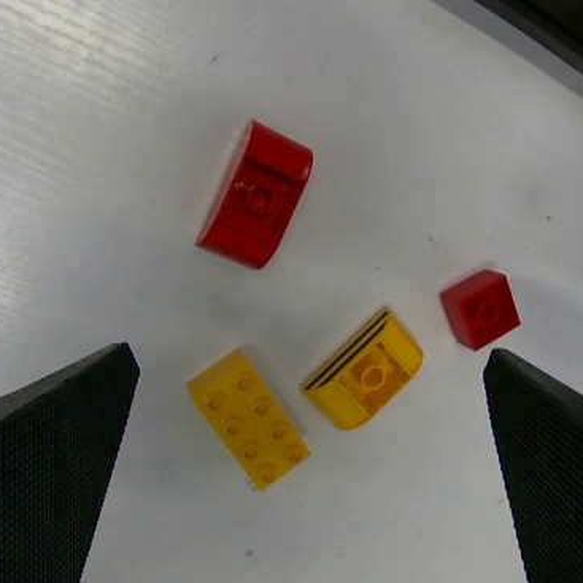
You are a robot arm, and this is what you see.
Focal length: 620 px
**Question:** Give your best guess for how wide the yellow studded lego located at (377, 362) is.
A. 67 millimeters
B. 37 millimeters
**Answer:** B. 37 millimeters

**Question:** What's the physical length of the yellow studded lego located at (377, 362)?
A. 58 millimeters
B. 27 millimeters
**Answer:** A. 58 millimeters

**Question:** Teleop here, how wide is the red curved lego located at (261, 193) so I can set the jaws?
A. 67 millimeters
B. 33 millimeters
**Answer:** B. 33 millimeters

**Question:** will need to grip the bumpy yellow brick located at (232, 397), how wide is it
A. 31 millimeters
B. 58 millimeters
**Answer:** A. 31 millimeters

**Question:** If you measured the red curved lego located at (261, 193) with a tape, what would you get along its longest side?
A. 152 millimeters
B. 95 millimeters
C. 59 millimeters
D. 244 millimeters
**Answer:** C. 59 millimeters

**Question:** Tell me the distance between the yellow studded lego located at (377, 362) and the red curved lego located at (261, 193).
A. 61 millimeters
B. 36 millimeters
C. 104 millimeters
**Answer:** C. 104 millimeters

